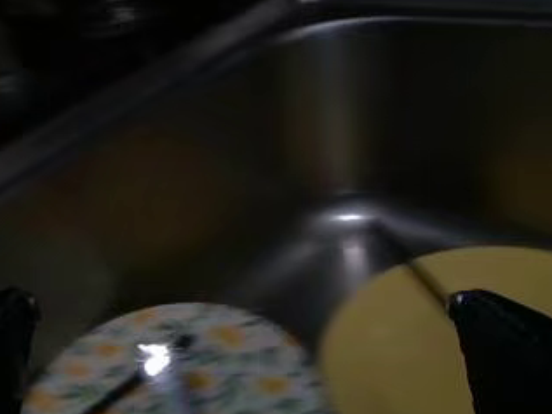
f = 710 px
Input: Which has the lower depth value, point 436,240 or point 192,369?
Output: It's point 192,369.
Input: How do point 112,275 and point 326,192 compare, which is closer to the camera?
Output: Point 112,275 is in front.
Input: Tell me the distance between point 223,374 and point 436,240.
Output: My estimate is 20.9 cm.
Input: distance camera point 47,223
Output: The depth is 42.5 cm.
Input: How far from the camera would you say point 385,61 is?
Output: Depth: 52.5 cm.
Input: How far off is point 223,374 from whoever took this picture?
Output: Roughly 43.9 cm.
Input: Estimate how far point 192,369 lies from point 385,61 in the physical scene.
Output: Around 25.9 cm, point to point.
